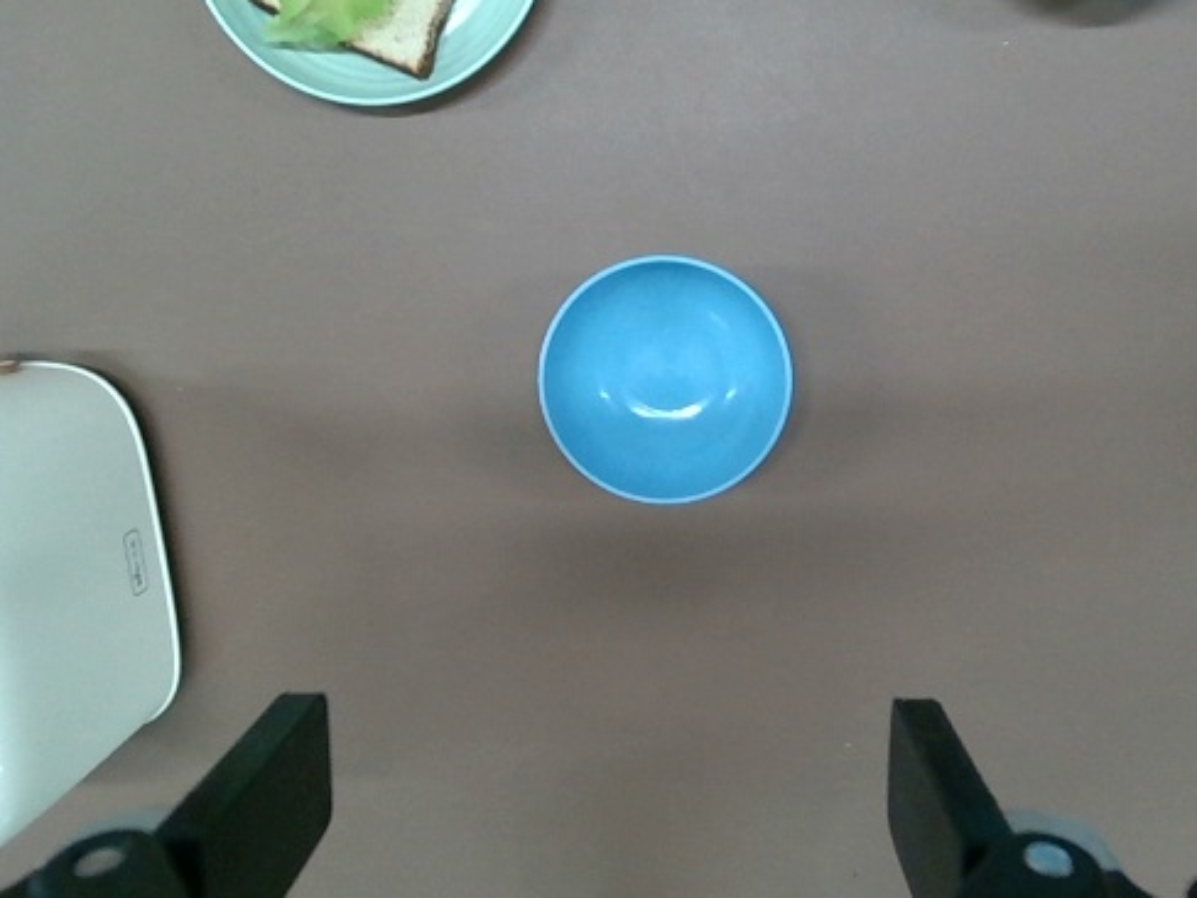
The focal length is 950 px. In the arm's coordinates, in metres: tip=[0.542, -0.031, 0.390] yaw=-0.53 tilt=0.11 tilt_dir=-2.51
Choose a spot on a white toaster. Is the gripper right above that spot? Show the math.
White toaster: pixel (33, 653)
Spot straight below the gripper: (685, 342)
Error right in the picture ~ -0.318 m
Error up in the picture ~ -0.130 m
Picture right, in the arm's axes = (cos(yaw), sin(yaw)) = (cos(-0.53), sin(-0.53)) = (0.863, -0.506)
Picture up, in the arm's axes = (-sin(yaw), cos(yaw)) = (0.506, 0.863)
Move = error right * picture right + error up * picture up = -0.318 * (0.863, -0.506) + (-0.130) * (0.506, 0.863) = (-0.340, 0.049) m
Goal = tip + move = (0.542, -0.031) + (-0.340, 0.049) = (0.202, 0.018) m
Length of the move = sqrt((-0.340)**2 + 0.049**2) = 0.344 m
Lined up (within 0.02 m)? 0.344 >= 0.02, so no
